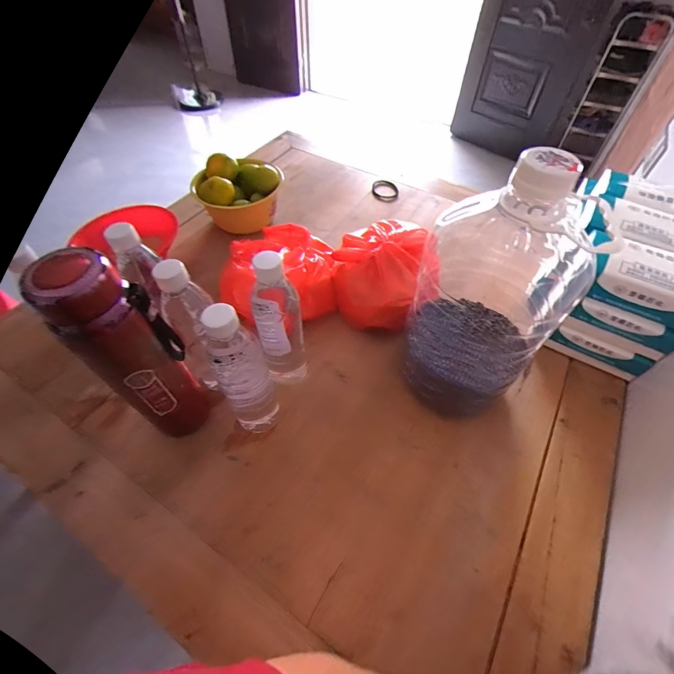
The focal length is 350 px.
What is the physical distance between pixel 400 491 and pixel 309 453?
130 mm

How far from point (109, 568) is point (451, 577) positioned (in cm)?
39.0

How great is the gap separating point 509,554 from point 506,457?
0.382 feet

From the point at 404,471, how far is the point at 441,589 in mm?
133

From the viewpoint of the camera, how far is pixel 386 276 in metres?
0.56

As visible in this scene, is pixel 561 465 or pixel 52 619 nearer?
pixel 52 619

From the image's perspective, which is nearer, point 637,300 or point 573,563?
point 573,563

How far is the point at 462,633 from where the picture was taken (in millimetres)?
371

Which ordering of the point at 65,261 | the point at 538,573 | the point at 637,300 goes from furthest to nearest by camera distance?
the point at 637,300 > the point at 538,573 > the point at 65,261

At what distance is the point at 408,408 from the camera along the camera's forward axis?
0.53 metres

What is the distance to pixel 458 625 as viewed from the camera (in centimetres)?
37.6

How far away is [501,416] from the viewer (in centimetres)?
51.6

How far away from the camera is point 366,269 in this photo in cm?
56.7

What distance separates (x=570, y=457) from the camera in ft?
1.57

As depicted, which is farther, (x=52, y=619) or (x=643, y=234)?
(x=643, y=234)

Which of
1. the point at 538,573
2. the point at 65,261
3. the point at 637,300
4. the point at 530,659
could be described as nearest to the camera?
the point at 65,261

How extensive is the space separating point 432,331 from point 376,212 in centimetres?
43.5

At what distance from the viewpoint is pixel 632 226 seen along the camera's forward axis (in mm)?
496

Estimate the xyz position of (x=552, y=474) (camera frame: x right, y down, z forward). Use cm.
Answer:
(28.3, 18.0, 46.4)

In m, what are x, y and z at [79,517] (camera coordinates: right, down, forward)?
(-0.321, 0.224, 0.439)

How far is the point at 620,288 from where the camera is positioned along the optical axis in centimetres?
45.8

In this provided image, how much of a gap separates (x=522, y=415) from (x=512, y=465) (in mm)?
81

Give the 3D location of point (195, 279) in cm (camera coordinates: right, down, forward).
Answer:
(-29.9, -12.2, 74.7)
